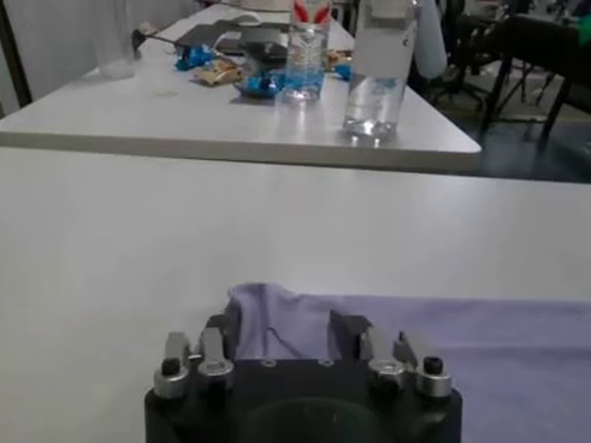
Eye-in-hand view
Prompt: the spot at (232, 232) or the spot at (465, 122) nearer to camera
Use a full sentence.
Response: In this photo, of the spot at (232, 232) and the spot at (465, 122), the one closer to the camera is the spot at (232, 232).

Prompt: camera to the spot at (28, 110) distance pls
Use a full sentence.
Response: The z-distance from the camera to the spot at (28, 110) is 49.9 cm.

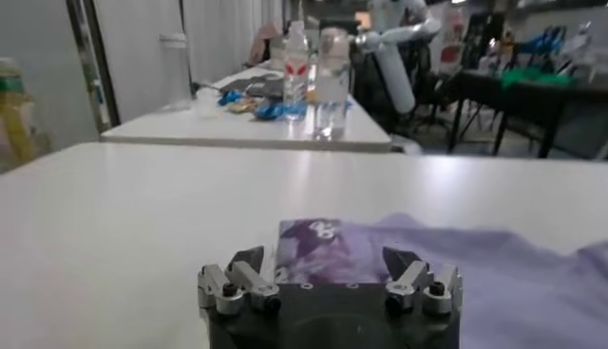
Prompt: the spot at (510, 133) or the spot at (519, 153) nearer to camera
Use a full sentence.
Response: In this photo, of the spot at (510, 133) and the spot at (519, 153), the one closer to the camera is the spot at (519, 153).

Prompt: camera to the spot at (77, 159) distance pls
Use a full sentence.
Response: The z-distance from the camera to the spot at (77, 159) is 49.0 cm.

